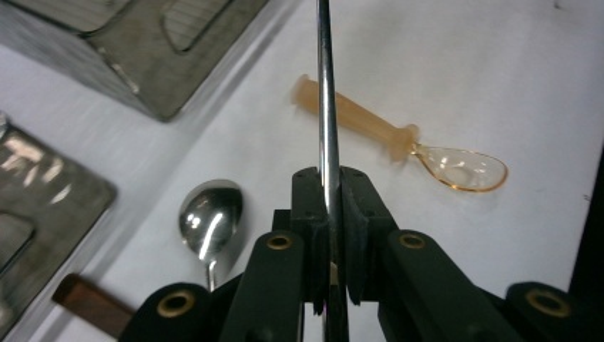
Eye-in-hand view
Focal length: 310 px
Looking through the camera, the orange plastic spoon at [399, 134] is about 18cm away.
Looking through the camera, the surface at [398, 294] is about 6cm away.
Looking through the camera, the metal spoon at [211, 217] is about 17cm away.
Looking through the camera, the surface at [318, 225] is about 8cm away.
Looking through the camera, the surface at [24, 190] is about 14cm away.
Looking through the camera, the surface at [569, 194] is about 17cm away.
